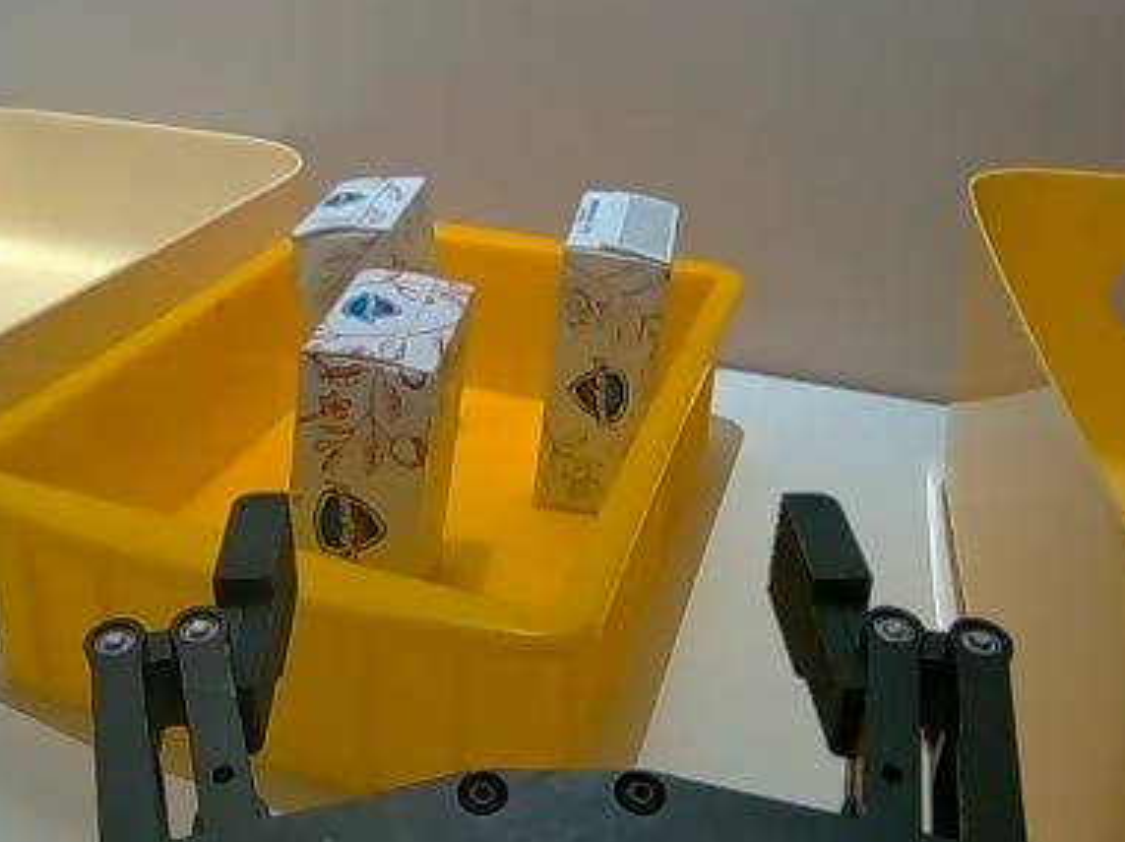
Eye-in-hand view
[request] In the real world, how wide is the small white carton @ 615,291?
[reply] about 33 mm
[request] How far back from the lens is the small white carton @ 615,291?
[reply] about 371 mm
